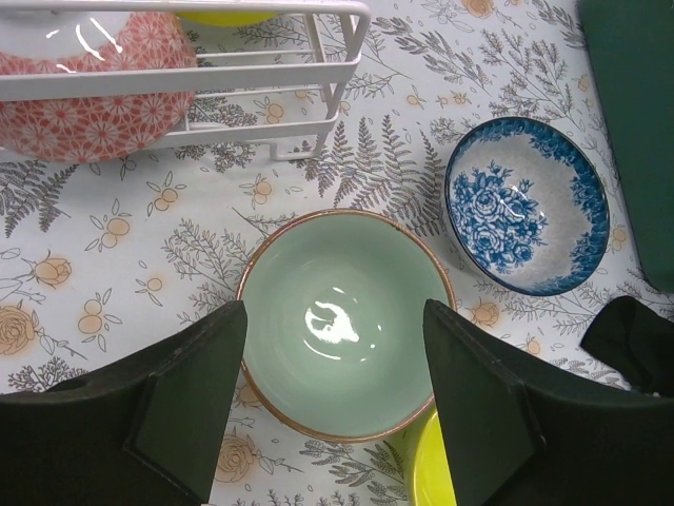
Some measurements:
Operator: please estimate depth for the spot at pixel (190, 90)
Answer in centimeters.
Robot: 18.2 cm
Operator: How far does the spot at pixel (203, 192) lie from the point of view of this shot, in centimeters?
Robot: 27.2 cm
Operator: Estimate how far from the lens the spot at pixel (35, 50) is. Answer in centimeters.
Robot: 17.0 cm
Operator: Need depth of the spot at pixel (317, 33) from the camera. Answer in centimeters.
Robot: 25.3 cm
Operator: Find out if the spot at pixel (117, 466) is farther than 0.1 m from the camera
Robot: no
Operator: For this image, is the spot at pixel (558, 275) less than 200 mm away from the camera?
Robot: no
